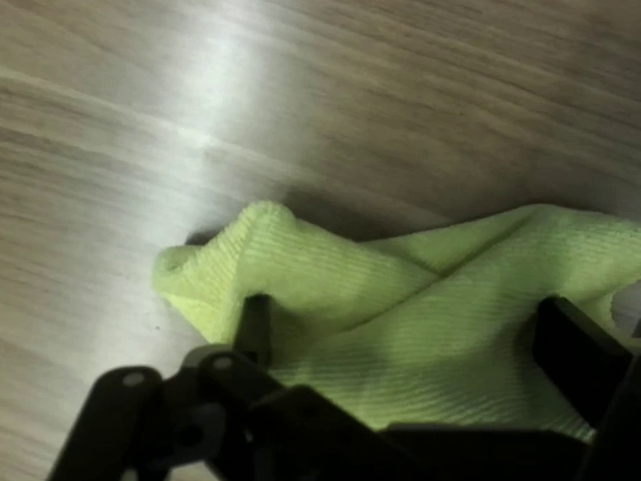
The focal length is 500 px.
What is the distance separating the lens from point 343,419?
0.089 metres

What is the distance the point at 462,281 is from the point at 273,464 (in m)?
0.092

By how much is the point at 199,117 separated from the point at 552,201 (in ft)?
0.430

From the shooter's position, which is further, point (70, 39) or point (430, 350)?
point (70, 39)

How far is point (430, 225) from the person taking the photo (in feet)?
0.608

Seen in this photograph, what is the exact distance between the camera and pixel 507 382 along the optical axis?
155 millimetres

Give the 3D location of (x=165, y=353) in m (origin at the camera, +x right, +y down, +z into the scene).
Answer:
(-0.063, 0.046, 0.202)

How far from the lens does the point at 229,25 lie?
0.578ft

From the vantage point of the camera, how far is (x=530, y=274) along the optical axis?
16.1 centimetres

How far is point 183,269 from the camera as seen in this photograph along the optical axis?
171 millimetres

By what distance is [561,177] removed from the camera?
7.07 inches

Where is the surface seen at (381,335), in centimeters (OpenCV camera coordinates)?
(1.9, 3.0, 15.8)

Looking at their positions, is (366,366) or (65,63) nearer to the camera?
(366,366)

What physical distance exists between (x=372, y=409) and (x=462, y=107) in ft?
0.351

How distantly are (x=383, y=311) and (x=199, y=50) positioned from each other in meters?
0.113

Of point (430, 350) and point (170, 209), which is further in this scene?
point (170, 209)

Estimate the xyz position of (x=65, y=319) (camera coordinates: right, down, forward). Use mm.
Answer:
(-104, 32, 201)

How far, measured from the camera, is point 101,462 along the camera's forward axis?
0.273ft

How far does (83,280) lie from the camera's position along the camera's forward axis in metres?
0.197

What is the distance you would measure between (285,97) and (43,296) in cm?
12.6

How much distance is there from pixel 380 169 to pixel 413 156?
0.042ft
